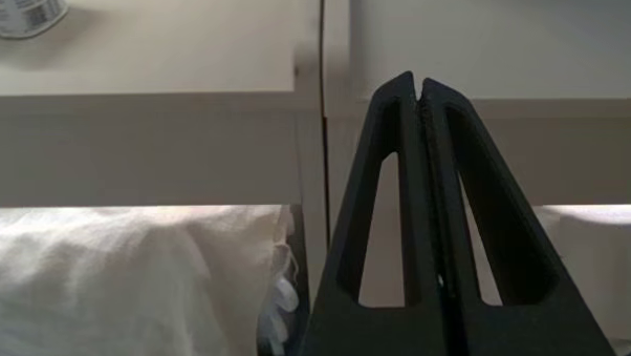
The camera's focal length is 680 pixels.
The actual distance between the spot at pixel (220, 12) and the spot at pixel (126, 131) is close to 3.8 in.
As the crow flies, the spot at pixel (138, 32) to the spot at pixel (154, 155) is 3.0 in.
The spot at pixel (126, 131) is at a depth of 15.7 in.
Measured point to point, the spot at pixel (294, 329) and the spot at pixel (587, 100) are 18.1 in apart.
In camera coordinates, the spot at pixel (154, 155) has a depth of 16.3 in.
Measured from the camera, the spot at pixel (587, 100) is 14.5 in away.
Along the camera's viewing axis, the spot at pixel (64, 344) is 28.5 in out.
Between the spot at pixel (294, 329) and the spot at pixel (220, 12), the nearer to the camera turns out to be the spot at pixel (220, 12).
